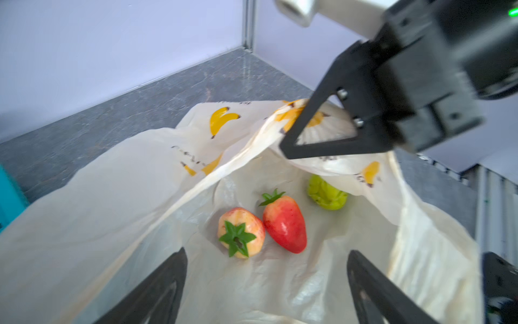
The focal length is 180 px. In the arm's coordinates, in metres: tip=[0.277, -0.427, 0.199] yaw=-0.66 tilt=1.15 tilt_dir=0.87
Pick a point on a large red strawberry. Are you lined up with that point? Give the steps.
Large red strawberry: at (283, 219)
Where the gripper would land if it went straight down: (245, 296)
Gap right in the picture ≈ 0.047 m
Gap up in the picture ≈ 0.080 m
Picture right, in the arm's axes = (cos(yaw), sin(yaw)) = (cos(-0.66), sin(-0.66)) = (0.790, -0.613)
Picture up, in the arm's axes = (-sin(yaw), cos(yaw)) = (0.613, 0.790)
Move = gap right × picture right + gap up × picture up = 0.047 × (0.790, -0.613) + 0.080 × (0.613, 0.790) = (0.086, 0.034) m
New position = tip + move = (0.277, -0.427) + (0.086, 0.034) = (0.363, -0.393) m
Distance to move = √(0.086² + 0.034²) = 0.092 m
Lined up (within 0.02 m)? 0.092 ≥ 0.02, so no
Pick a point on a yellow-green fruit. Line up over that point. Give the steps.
Yellow-green fruit: at (330, 198)
Where the gripper would land if it went straight down: (245, 296)
Gap right in the picture ≈ 0.122 m
Gap up in the picture ≈ 0.112 m
Picture right, in the arm's axes = (cos(yaw), sin(yaw)) = (cos(-0.66), sin(-0.66)) = (0.790, -0.613)
Picture up, in the arm's axes = (-sin(yaw), cos(yaw)) = (0.613, 0.790)
Move = gap right × picture right + gap up × picture up = 0.122 × (0.790, -0.613) + 0.112 × (0.613, 0.790) = (0.165, 0.014) m
New position = tip + move = (0.277, -0.427) + (0.165, 0.014) = (0.442, -0.413) m
Distance to move = √(0.165² + 0.014²) = 0.166 m
Lined up already (within 0.02 m)? 0.166 ≥ 0.02, so no
